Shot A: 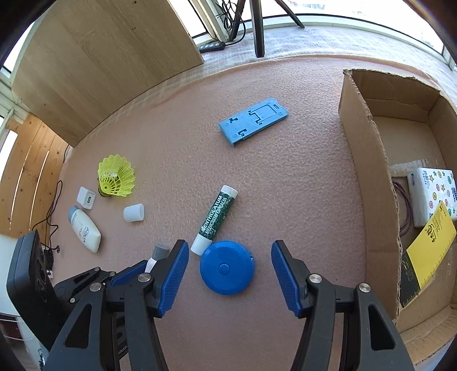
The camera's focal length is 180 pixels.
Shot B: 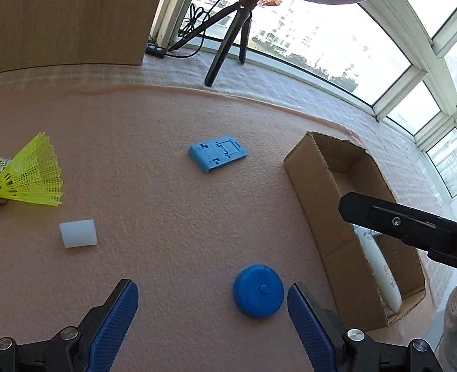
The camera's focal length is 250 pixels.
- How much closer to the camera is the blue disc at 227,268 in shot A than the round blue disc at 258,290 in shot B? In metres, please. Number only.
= 0.075
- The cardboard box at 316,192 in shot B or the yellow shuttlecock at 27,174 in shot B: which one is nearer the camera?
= yellow shuttlecock
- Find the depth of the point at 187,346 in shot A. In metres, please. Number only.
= 0.134
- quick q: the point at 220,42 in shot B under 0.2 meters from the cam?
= no
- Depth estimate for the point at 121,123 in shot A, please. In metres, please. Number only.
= 0.298
